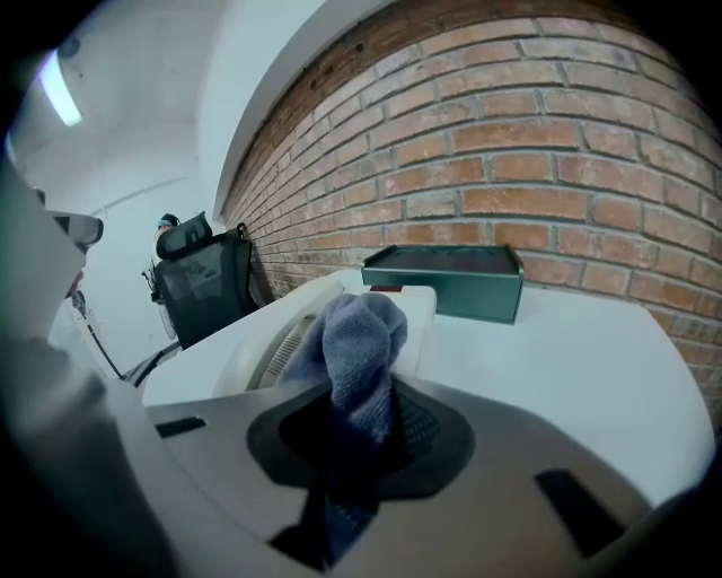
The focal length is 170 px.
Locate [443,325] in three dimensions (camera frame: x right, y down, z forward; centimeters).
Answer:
(10.9, 4.9, 22.6)

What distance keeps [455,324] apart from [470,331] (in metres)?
0.025

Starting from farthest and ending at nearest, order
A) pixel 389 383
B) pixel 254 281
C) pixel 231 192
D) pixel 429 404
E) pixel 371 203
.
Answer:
pixel 254 281
pixel 231 192
pixel 371 203
pixel 389 383
pixel 429 404

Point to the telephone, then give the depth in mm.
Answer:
(296, 322), 150 mm

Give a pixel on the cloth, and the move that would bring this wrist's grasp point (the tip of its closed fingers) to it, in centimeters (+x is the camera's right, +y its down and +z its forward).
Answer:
(355, 338), offset (0.2, -2.9, -2.0)

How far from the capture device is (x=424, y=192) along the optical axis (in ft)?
1.044

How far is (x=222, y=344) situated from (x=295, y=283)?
27.06 inches

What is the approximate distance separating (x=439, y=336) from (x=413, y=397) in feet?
0.508

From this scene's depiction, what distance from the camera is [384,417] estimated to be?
7.8 cm

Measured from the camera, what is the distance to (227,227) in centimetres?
178.4

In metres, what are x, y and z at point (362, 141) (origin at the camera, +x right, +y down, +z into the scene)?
(-0.009, -0.371, 0.343)

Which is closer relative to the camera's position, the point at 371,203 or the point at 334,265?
the point at 371,203

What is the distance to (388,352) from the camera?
0.290 ft

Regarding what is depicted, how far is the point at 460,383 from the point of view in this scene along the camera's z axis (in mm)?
144

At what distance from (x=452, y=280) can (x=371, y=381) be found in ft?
0.609

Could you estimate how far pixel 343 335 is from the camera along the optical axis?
8.8 centimetres

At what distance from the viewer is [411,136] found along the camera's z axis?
27.5cm

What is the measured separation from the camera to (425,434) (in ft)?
0.197

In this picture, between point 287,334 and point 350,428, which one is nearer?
point 350,428
